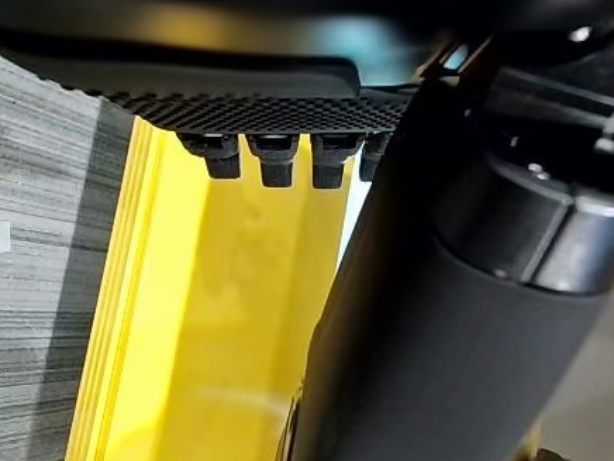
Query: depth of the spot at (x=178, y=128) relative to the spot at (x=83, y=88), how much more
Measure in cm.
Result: The gap is 4.0 cm.
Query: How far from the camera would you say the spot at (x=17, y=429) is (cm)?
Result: It's about 63.0 cm away.
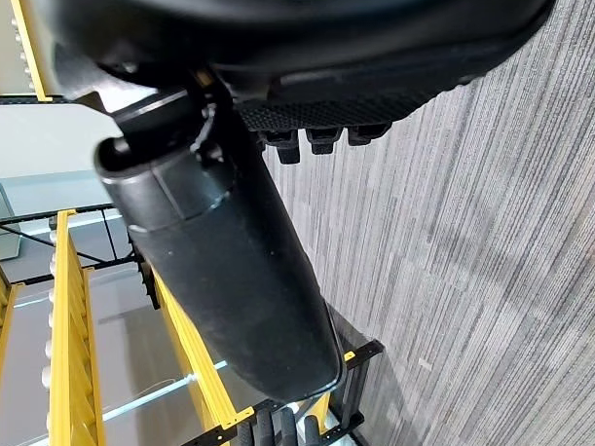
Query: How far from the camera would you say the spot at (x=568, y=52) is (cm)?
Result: It's about 49.0 cm away.
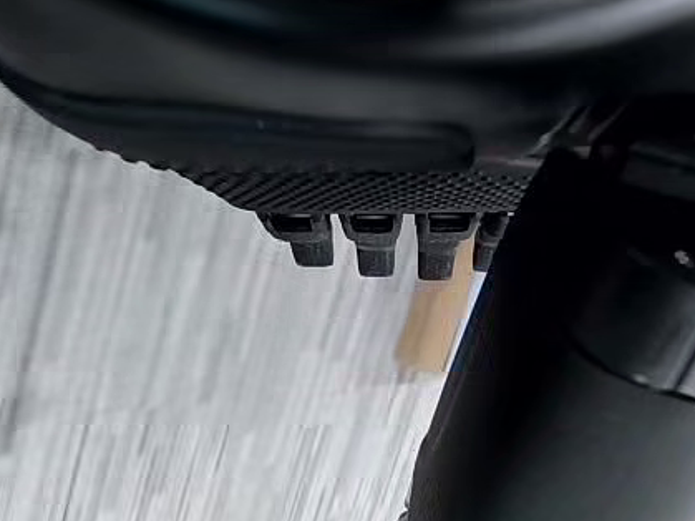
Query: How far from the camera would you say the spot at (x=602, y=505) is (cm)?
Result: It's about 6.3 cm away.
